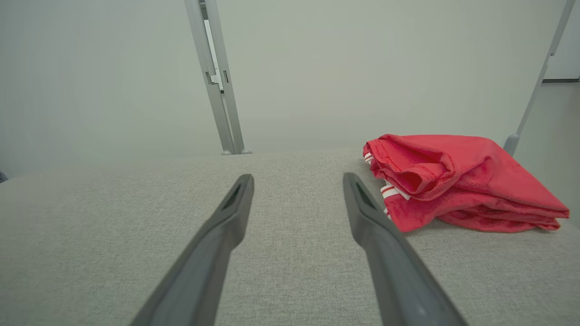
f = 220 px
<question>What's the range from the camera to point (187, 168)?</question>
<answer>0.424 m</answer>
<question>Which one's further back, point (100, 173) or point (159, 50)?</question>
<answer>point (159, 50)</answer>
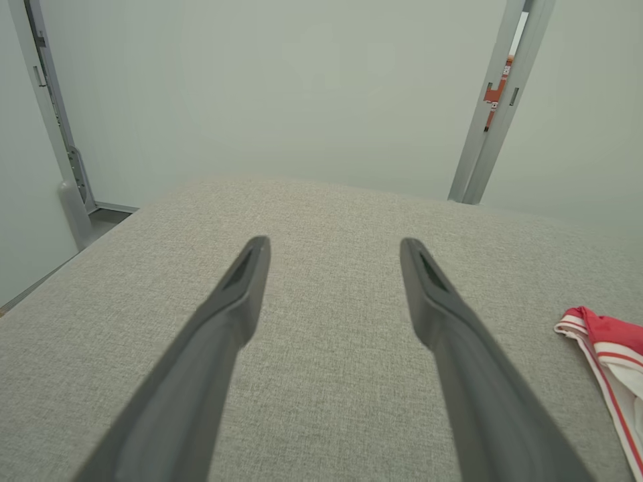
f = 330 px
<question>What's the range from the camera to point (634, 466)?</question>
<answer>0.177 m</answer>
<question>Which one's further back, point (274, 83) or point (115, 335)?</question>
<answer>point (274, 83)</answer>
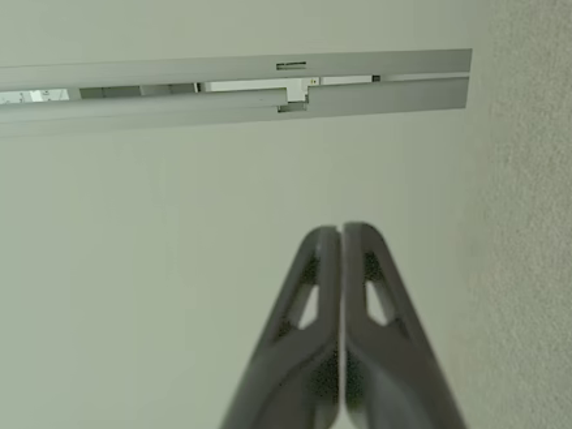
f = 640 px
<question>What's the range from the camera to point (181, 365)?</question>
<answer>1.022 m</answer>
<question>Which one's further back, point (14, 292) or point (467, 296)?</question>
<answer>point (14, 292)</answer>
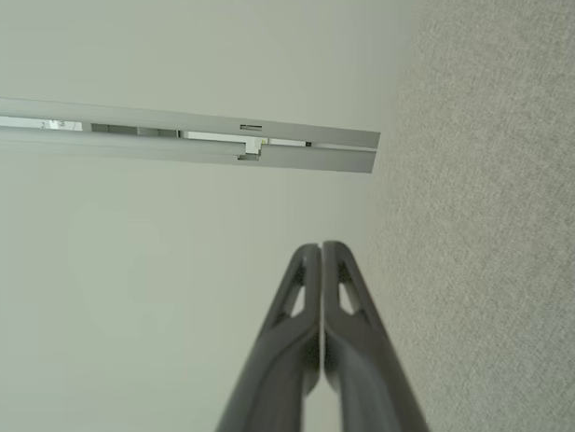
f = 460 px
<question>What's the range from the camera to point (123, 265)?</question>
<answer>0.886 m</answer>
<question>Which one's further back, point (368, 30) or point (206, 342)?</question>
<answer>point (206, 342)</answer>
